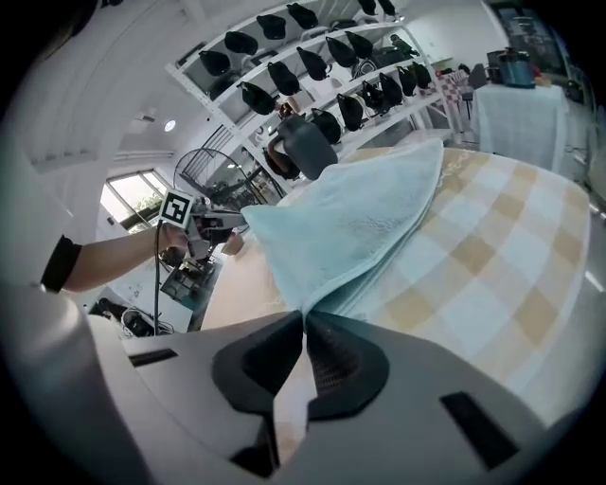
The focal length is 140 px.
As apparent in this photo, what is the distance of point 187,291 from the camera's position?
2587 mm

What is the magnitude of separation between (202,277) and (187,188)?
2946 mm

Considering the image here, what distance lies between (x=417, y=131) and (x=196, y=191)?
105.76 inches

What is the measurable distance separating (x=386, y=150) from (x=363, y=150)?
0.117 m

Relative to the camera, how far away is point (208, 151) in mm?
4787

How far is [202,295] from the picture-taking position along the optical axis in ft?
8.207

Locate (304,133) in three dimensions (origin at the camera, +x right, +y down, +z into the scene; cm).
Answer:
(-0.3, -32.2, 36.9)

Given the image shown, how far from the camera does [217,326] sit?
264 mm

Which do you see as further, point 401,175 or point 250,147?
point 250,147

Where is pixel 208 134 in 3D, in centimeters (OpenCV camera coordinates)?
(-394.7, -434.5, 434.5)

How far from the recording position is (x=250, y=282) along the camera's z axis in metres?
0.297

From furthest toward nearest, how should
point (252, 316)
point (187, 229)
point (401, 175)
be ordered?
point (187, 229) → point (252, 316) → point (401, 175)

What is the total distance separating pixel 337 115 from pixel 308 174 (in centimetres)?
80.1

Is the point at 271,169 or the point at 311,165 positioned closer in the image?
the point at 311,165

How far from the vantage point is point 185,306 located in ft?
6.728

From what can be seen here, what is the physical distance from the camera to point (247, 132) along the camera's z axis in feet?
14.563

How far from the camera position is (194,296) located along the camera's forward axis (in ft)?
7.994
